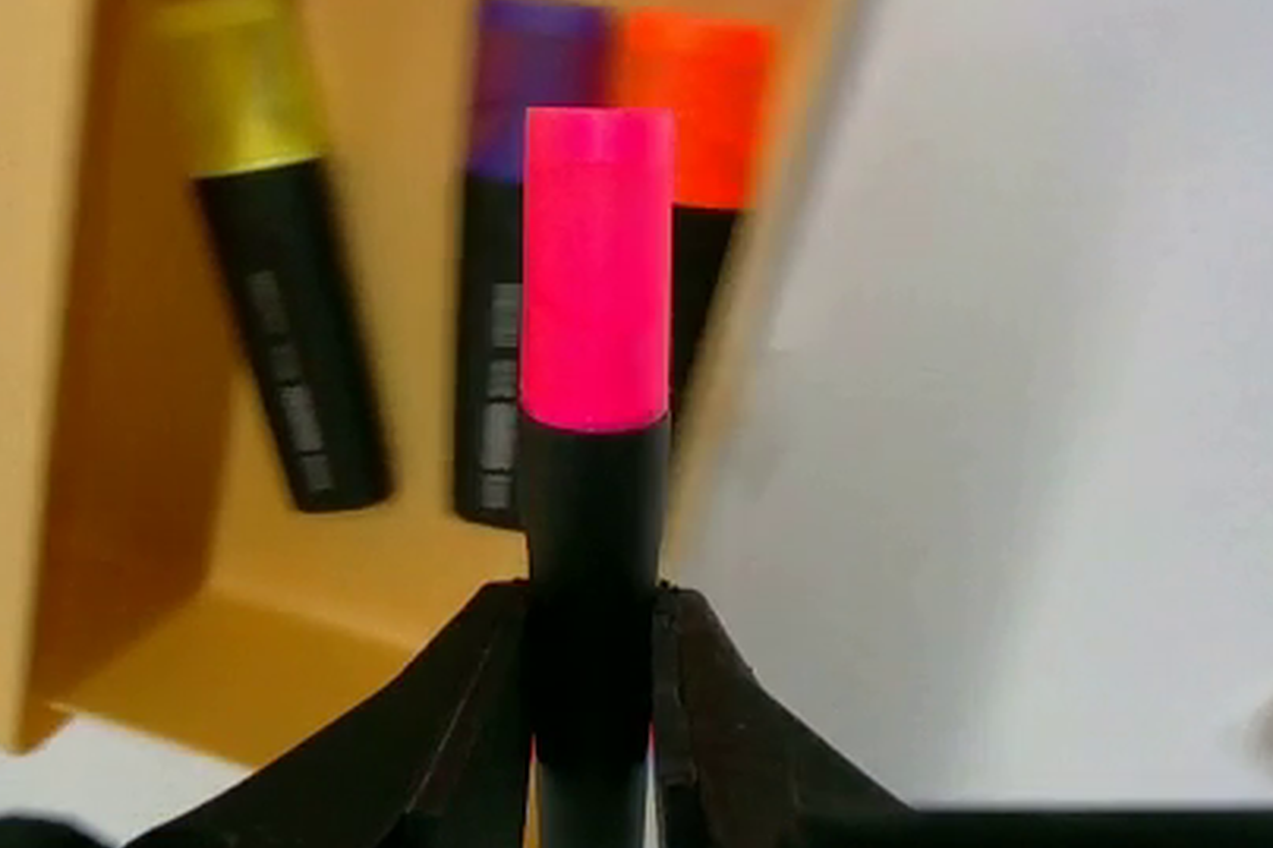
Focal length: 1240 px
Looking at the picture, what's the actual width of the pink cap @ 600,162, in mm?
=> 14mm
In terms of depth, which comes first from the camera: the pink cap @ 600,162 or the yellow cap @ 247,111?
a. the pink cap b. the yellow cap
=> a
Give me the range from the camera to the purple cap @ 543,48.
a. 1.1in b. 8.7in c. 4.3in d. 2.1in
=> b
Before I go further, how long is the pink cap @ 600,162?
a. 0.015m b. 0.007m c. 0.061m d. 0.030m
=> d
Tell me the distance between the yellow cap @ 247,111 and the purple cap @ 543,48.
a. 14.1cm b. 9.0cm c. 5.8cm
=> c
